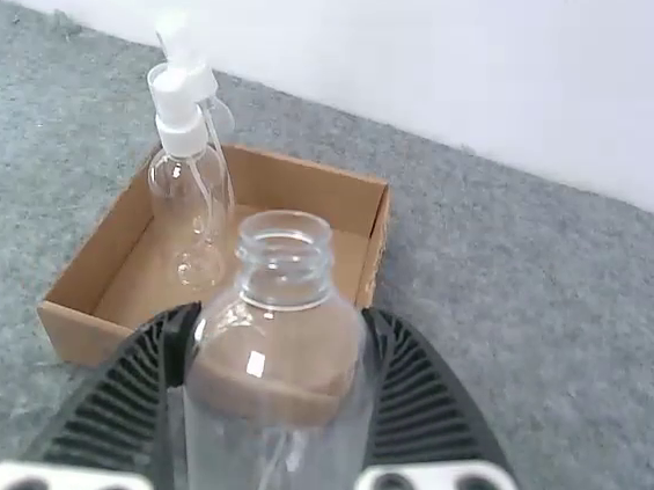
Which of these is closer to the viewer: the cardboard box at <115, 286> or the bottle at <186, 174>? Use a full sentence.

In the comparison between the cardboard box at <115, 286> and the bottle at <186, 174>, the closer to the camera is the bottle.

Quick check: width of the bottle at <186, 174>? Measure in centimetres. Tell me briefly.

The estimated width of the bottle at <186, 174> is 4.2 cm.

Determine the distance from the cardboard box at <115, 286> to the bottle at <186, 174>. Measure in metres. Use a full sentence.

Between the cardboard box at <115, 286> and the bottle at <186, 174>, the distance is 0.105 m.

